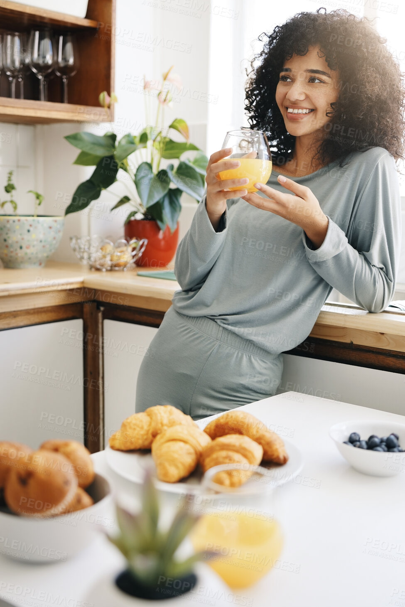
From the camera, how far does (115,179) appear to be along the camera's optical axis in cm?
231

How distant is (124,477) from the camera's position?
30.7 inches

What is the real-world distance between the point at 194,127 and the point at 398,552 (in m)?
2.08

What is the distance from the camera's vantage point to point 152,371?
5.06 ft

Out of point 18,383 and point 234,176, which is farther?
point 18,383

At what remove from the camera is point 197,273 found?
59.1 inches

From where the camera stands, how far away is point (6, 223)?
2.19 metres

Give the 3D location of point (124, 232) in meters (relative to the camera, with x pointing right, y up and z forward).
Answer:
(-0.30, 0.27, 2.44)

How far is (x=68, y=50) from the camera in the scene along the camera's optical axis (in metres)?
2.25

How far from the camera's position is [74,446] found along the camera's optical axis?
65 centimetres

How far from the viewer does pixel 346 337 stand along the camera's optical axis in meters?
1.51

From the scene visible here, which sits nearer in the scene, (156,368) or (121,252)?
(156,368)

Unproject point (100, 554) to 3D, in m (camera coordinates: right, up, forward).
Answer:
(-0.11, -0.26, 0.67)

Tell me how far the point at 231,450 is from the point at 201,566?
0.87ft

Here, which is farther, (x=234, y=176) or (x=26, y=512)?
(x=234, y=176)

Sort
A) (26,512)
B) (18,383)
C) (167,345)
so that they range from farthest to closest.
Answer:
(18,383), (167,345), (26,512)

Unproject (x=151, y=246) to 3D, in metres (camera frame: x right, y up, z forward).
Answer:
(-0.19, 0.21, 2.39)

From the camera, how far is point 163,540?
43cm

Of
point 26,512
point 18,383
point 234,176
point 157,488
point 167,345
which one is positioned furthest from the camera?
point 18,383

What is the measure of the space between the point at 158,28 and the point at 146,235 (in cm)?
91

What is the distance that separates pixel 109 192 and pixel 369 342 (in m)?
1.39

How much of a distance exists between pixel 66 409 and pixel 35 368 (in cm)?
22

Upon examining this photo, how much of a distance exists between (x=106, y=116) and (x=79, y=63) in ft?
0.89
